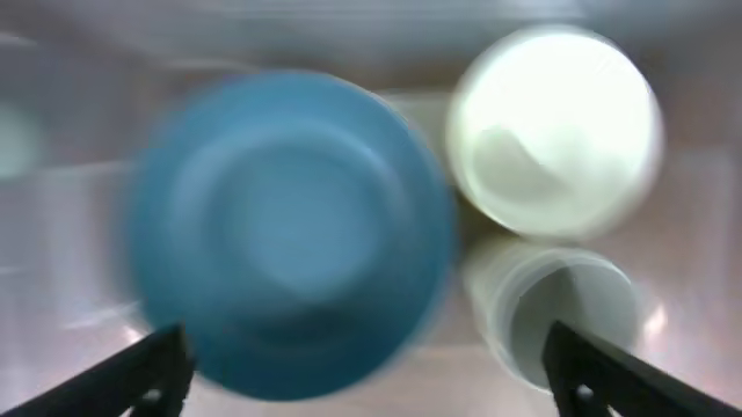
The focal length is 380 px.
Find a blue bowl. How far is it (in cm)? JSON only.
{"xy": [291, 233], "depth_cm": 28.1}
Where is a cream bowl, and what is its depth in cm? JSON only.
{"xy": [555, 129], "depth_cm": 26.9}
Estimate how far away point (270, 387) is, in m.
0.242
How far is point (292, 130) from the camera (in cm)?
25.8
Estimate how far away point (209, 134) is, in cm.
23.7
